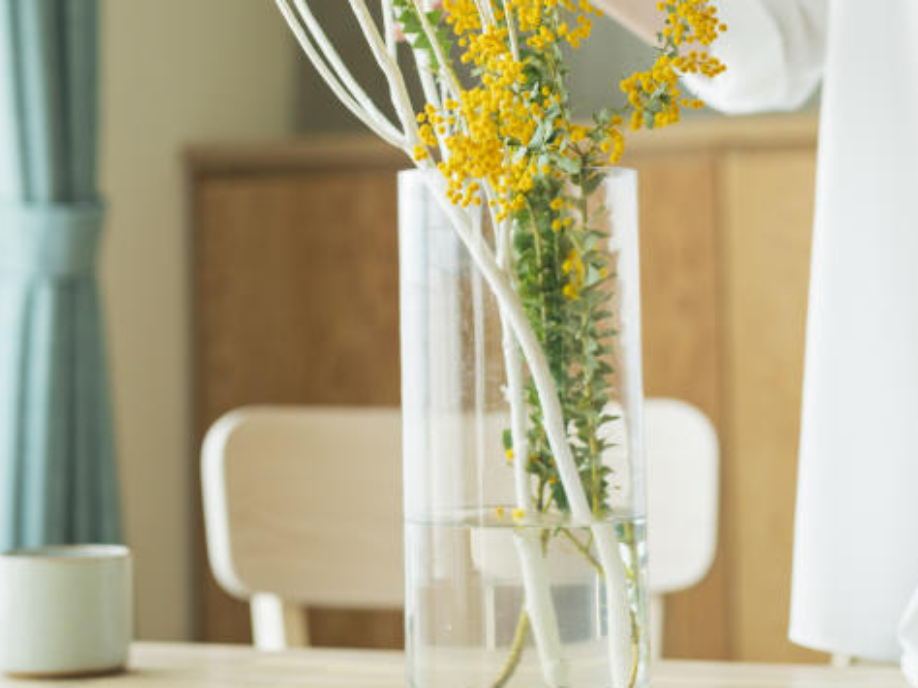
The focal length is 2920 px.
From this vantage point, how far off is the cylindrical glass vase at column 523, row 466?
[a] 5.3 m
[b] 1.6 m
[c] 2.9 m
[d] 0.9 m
[b]
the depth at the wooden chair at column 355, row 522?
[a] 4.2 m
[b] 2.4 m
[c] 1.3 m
[b]
